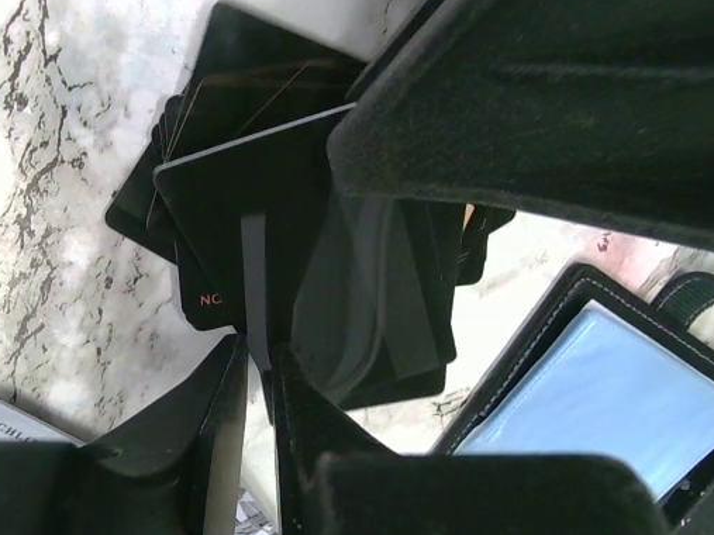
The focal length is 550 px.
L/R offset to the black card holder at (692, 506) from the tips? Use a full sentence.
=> The side offset from the fingertips to the black card holder at (692, 506) works out to 7.5 inches to the right.
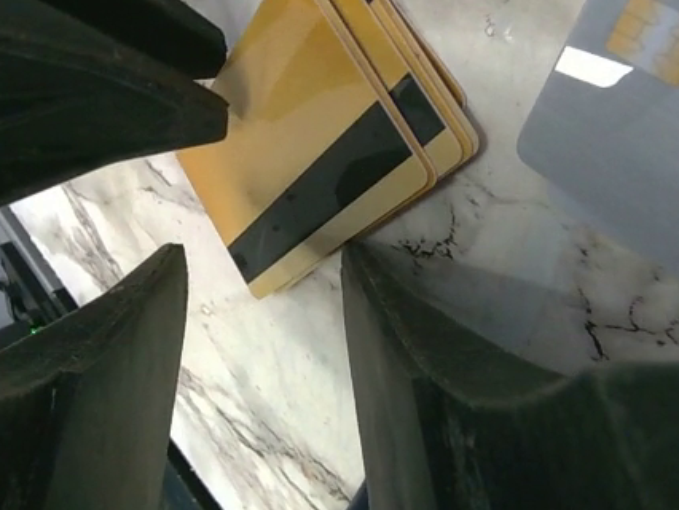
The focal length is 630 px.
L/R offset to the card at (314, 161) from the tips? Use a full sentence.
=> The side offset from the fingertips to the card at (314, 161) works out to 0.5 inches to the right.
